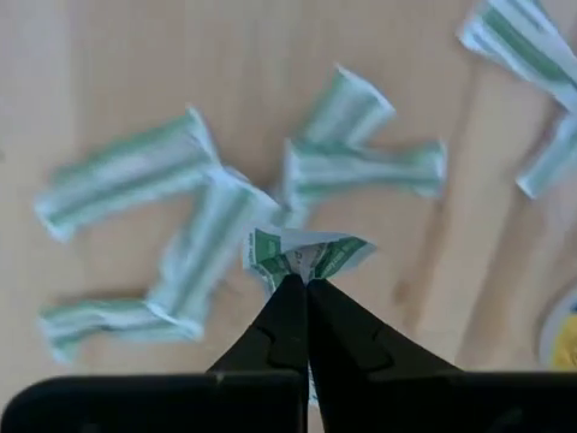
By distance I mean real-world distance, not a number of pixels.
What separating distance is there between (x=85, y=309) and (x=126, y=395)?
8.10 inches

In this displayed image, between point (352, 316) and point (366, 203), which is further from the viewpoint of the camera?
point (366, 203)

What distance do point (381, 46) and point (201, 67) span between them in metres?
0.084

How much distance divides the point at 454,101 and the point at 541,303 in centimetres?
16.1

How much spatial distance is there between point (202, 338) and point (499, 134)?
0.203 metres

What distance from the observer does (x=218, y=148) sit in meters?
0.189

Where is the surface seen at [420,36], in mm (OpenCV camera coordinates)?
(61, -83, 184)

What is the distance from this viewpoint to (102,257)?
0.663 ft

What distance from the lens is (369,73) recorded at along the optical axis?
0.614 ft

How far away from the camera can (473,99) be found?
0.201 m

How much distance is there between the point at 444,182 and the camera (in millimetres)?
217

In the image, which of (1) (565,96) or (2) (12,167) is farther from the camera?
(1) (565,96)

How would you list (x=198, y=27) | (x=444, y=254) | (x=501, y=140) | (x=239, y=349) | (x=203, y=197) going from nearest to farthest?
(x=239, y=349)
(x=198, y=27)
(x=203, y=197)
(x=501, y=140)
(x=444, y=254)

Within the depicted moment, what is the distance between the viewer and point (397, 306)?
9.81 inches

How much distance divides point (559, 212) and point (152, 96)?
23.9 cm

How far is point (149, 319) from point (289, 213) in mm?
98

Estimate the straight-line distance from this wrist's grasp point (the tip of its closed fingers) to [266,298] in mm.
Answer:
125

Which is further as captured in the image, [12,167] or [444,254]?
[444,254]

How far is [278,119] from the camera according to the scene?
18.9 centimetres

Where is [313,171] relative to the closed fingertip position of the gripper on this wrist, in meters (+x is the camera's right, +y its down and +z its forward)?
(0.008, -0.042, 0.081)

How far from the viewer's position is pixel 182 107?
17.9cm

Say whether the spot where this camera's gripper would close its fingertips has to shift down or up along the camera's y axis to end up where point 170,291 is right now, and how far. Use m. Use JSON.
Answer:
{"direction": "down", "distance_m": 0.020}

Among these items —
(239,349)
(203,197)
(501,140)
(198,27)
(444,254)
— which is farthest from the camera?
(444,254)

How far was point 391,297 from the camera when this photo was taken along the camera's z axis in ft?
0.806

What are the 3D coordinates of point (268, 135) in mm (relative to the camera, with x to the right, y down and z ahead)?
(-10, -40, 191)

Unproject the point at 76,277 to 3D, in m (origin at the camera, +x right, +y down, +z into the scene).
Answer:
(-0.116, 0.033, 0.204)

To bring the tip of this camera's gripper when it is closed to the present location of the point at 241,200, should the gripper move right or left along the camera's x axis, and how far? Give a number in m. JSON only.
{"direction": "left", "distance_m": 0.027}
